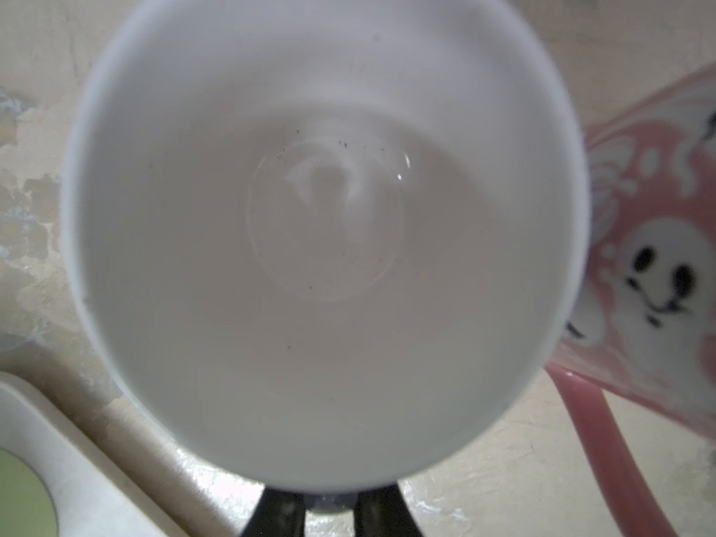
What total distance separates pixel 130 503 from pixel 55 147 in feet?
0.540

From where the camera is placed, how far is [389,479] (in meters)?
0.063

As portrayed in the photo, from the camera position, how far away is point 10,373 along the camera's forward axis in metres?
0.136

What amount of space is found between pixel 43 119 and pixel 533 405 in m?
0.281

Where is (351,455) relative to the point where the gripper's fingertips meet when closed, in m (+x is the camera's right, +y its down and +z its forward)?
(0.009, -0.010, -0.026)

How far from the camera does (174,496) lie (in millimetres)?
147

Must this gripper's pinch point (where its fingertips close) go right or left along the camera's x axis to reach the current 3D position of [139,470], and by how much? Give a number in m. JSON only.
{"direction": "left", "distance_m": 0.101}

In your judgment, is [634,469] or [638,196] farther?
[634,469]

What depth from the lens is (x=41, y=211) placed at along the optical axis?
0.443ft

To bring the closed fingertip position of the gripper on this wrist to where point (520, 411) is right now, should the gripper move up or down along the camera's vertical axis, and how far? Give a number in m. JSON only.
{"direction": "down", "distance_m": 0.019}

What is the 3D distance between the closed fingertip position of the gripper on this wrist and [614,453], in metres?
0.100

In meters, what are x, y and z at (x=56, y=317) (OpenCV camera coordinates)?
(-0.152, 0.023, 0.138)

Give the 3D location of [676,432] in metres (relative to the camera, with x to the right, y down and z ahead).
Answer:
(0.164, 0.079, 0.175)

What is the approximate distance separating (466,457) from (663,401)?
11.3cm

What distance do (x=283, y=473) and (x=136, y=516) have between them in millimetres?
147

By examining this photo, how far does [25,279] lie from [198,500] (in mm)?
136

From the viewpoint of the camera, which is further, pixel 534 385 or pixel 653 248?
pixel 534 385

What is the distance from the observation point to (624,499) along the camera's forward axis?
104mm

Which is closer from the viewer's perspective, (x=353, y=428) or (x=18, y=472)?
(x=353, y=428)

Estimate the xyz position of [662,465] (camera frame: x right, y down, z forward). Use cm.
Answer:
(15.7, 9.6, 17.5)

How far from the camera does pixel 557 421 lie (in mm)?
168

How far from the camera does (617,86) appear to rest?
6.42 inches

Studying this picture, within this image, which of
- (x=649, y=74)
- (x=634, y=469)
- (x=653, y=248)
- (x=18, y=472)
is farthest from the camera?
(x=649, y=74)

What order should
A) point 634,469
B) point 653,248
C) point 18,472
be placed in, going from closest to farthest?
point 653,248 → point 634,469 → point 18,472

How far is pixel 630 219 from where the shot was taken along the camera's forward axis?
0.219 feet

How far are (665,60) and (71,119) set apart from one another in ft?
0.972

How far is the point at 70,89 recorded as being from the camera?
0.440 ft
